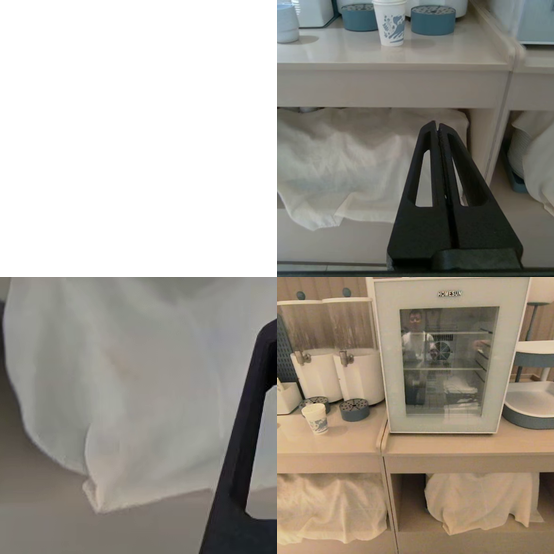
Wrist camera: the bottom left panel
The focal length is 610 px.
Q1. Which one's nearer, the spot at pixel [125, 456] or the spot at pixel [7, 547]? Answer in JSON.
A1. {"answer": "spot at pixel [125, 456]"}

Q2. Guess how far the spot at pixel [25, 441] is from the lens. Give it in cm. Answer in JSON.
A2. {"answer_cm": 94.8}

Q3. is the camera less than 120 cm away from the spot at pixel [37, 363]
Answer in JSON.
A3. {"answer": true}

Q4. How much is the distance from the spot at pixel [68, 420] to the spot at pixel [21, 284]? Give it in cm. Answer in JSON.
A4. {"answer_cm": 19.8}

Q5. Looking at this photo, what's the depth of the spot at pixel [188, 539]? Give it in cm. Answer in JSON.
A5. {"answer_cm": 88.4}

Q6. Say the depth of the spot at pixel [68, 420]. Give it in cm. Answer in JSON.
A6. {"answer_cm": 84.1}

